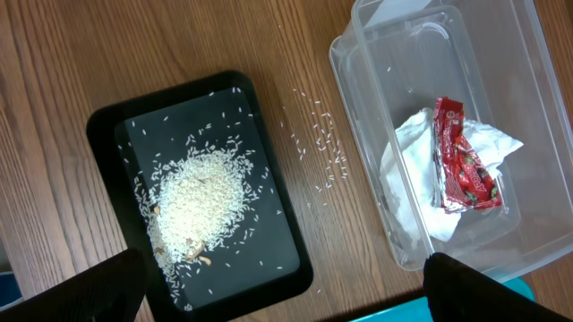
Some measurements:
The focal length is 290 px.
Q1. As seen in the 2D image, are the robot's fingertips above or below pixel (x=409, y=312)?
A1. above

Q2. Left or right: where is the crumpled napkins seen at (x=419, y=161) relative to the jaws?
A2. right

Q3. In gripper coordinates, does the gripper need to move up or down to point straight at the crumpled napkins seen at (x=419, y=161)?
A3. down

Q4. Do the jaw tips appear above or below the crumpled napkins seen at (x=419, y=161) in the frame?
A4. below

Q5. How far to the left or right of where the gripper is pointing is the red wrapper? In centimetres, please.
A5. 20.0 centimeters to the right

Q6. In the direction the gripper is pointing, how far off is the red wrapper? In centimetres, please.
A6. about 23.1 centimeters

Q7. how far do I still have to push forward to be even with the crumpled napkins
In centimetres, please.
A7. about 24.3 centimeters

